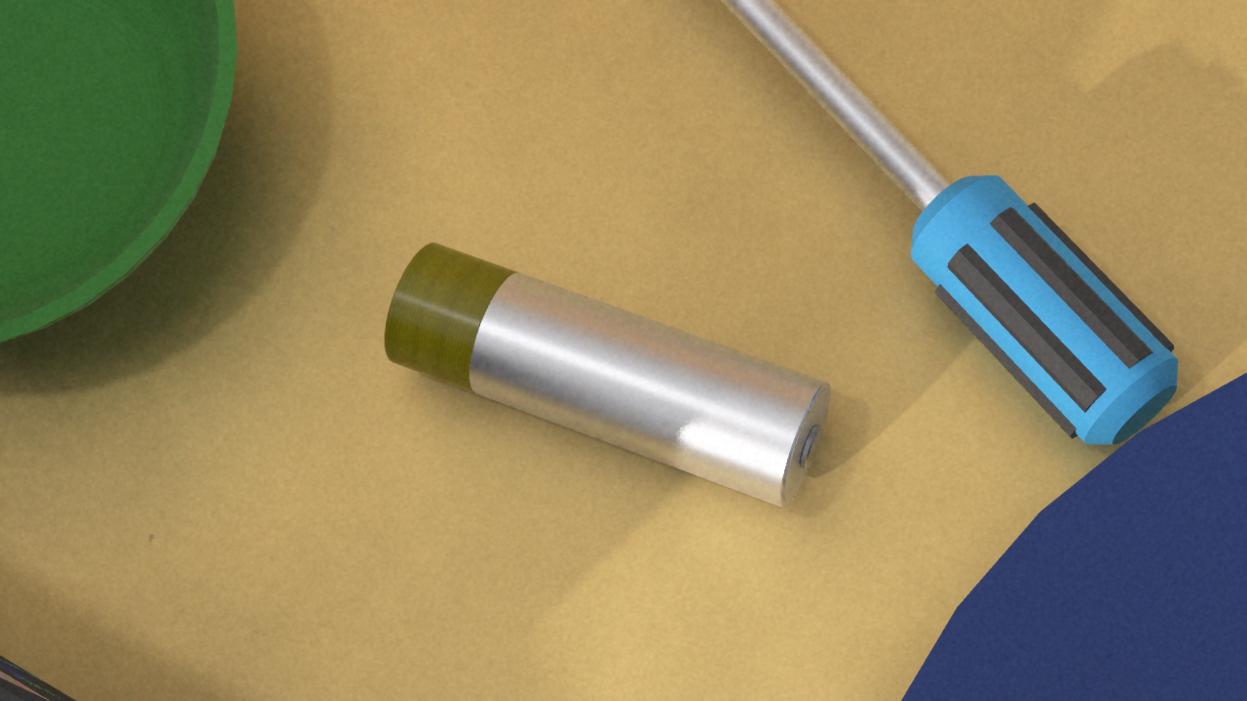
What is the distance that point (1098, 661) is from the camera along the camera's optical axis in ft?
1.213

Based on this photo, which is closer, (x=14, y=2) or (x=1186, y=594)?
(x=1186, y=594)

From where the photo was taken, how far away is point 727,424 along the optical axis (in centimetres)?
38.5

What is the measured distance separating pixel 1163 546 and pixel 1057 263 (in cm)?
4.7

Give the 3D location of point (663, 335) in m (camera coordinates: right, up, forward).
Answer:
(0.006, 0.002, 0.394)

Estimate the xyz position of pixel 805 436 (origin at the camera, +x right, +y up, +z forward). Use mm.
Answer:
(28, -13, 388)

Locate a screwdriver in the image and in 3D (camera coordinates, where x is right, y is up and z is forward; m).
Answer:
[1001, 265], at (0.059, 0.013, 0.387)

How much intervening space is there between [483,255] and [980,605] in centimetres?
10.9

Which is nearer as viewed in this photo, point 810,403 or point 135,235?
point 810,403

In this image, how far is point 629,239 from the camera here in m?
0.419

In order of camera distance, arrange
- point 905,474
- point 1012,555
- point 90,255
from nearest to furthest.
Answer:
point 1012,555 < point 905,474 < point 90,255

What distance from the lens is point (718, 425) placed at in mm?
386

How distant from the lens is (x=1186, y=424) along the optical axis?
0.370 metres

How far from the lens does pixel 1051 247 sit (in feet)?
1.274

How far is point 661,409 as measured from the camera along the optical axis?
1.274 ft

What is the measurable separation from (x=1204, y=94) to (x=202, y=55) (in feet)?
0.553

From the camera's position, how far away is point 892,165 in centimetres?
40.2

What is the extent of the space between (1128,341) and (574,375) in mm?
86
